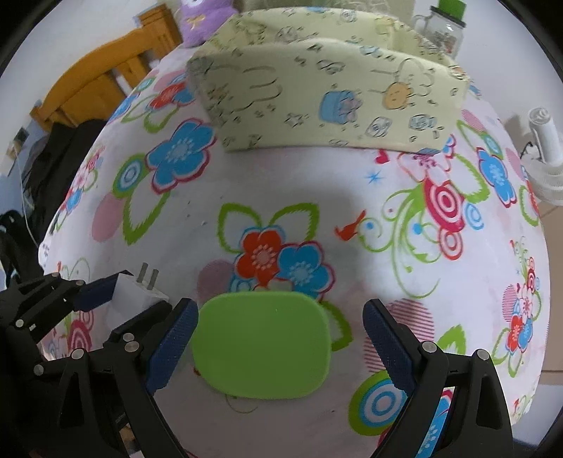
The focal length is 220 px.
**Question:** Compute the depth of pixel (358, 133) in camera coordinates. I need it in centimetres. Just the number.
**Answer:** 15.0

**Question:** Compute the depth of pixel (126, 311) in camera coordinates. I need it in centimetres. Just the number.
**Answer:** 12.0

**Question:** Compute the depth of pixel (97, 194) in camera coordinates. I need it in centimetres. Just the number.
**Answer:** 19.0

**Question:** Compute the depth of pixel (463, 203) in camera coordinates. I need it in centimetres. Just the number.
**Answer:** 14.9

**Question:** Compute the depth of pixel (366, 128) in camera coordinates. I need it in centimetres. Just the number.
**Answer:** 14.3

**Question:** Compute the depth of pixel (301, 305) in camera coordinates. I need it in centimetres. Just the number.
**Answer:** 13.1

